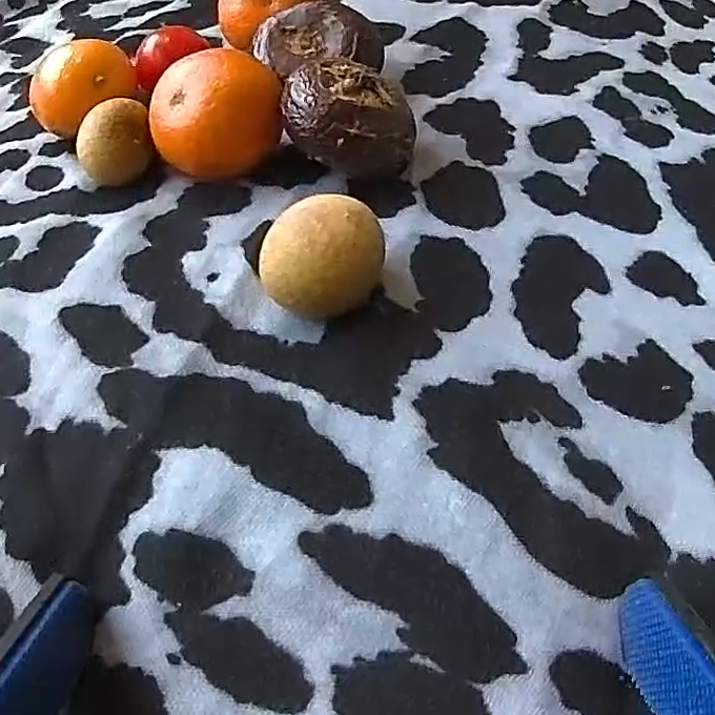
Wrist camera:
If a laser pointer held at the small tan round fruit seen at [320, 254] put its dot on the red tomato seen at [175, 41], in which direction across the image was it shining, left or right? left
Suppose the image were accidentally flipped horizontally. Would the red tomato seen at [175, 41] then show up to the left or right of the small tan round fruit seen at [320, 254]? right
